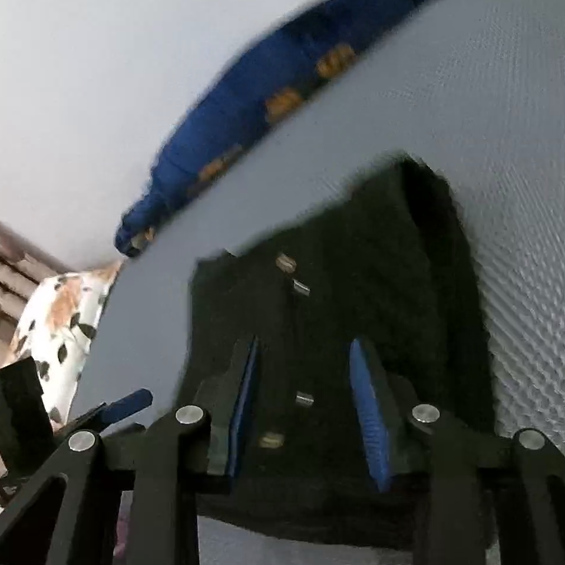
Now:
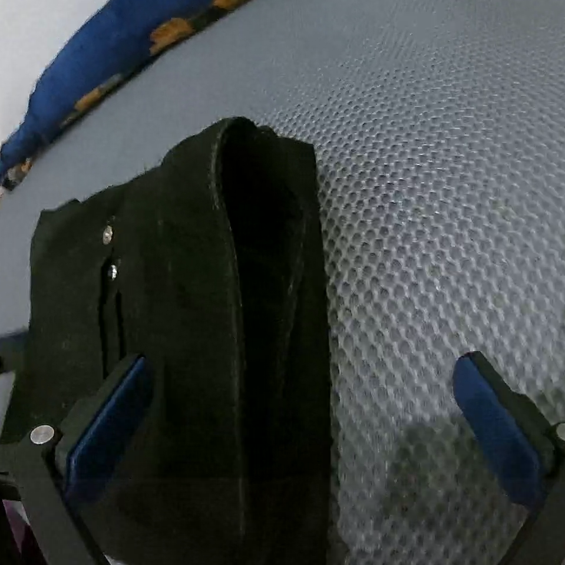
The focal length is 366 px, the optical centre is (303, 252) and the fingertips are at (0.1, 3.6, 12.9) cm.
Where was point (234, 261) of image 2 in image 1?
[427, 271]
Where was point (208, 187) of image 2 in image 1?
[394, 212]
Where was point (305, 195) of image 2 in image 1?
[452, 218]
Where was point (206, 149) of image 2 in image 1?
[382, 185]
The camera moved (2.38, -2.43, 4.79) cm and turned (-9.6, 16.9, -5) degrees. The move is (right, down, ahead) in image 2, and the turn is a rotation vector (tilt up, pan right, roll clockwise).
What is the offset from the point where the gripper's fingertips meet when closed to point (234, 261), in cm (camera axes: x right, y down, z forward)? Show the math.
Match in image 1: (427, 271)
Lens distortion: too large to triangulate
Depth ~ 11.0 cm
Right of the camera = (x - centre x) * depth / focal length = (234 - 303) * 11.0 / 366 = -2.1 cm
Down from the camera = (y - centre y) * depth / focal length = (261 - 252) * 11.0 / 366 = 0.3 cm
From the fingertips = (right, down, depth) - fingertips = (-2.1, 0.3, 11.0) - (0.1, 3.6, 12.9) = (-2.2, -3.3, -1.9) cm
Between the fingers? no
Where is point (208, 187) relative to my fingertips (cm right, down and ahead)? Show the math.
Match in image 1: (394, 212)
Lens distortion: small
Corrected for the turn = (394, 212) rotated by (9.6, -16.9, 5) degrees = (291, 154)
Disparity in x = 291 - 208 = 83 px
Pixels from centre = 291 - 303 = -12 px
Depth = (focal length * move right - pixels from centre * move ahead) / disparity = (366 * 2.38 - (-12) * 4.79) / 83 = (871.08 - (-57.48)) / 83 = 928.56 / 83 = 11.2 cm
Right of the camera = (x - centre x) * depth / focal length = (208 - 303) * 11.2 / 366 = -2.9 cm
Down from the camera = (y - centre y) * depth / focal length = (187 - 252) * 11.2 / 366 = -2.0 cm
From the fingertips = (right, down, depth) - fingertips = (-2.9, -2.0, 11.2) - (0.1, 3.6, 12.9) = (-3.0, -5.6, -1.7) cm
Between the fingers? no
